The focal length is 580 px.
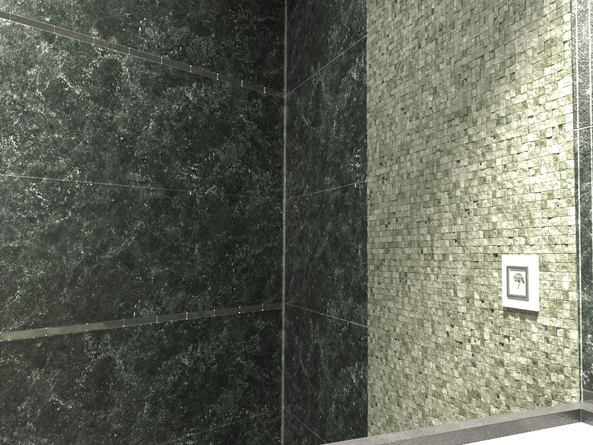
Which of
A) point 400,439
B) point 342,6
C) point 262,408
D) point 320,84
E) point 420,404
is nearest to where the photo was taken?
point 400,439

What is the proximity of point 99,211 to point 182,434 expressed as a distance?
3.44 ft

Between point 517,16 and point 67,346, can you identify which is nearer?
point 517,16

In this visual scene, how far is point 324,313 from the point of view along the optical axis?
2.57 metres

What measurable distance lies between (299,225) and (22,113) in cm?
126

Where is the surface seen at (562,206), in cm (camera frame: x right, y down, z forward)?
(58, -3, 120)

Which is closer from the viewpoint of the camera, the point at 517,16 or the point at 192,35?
the point at 517,16

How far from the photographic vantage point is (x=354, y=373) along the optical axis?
88.7 inches

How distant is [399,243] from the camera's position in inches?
75.2

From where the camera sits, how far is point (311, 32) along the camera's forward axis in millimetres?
2795

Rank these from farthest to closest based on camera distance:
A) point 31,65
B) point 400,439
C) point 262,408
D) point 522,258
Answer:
point 262,408, point 31,65, point 522,258, point 400,439

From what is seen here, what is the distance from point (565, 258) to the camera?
1.19 m

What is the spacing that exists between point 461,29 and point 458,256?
2.11 feet

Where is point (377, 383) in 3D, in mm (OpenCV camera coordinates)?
(288, 578, 2053)

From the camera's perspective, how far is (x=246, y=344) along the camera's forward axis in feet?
9.67

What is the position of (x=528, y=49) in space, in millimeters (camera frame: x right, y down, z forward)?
(553, -414, 1315)

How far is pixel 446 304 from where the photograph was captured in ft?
5.37

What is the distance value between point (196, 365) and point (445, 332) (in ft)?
4.75

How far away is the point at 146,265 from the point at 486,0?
1751 mm

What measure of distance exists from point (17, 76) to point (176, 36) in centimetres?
72

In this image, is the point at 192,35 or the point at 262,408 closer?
the point at 192,35

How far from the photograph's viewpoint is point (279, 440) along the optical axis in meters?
3.08

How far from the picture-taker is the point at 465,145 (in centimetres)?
156
